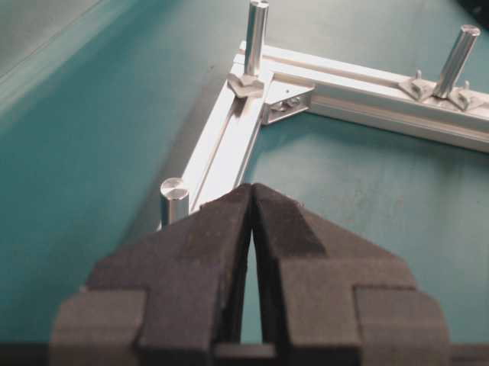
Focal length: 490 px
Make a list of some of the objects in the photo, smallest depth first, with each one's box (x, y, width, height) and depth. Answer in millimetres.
1. silver metal rod: [244, 0, 25, 76], 326 mm
2. silver metal rod: [433, 24, 48, 74], 331 mm
3. metal corner bracket: [182, 0, 307, 214], 348 mm
4. small metal clamp: [398, 69, 35, 33], 349 mm
5. small metal clamp: [449, 81, 35, 30], 351 mm

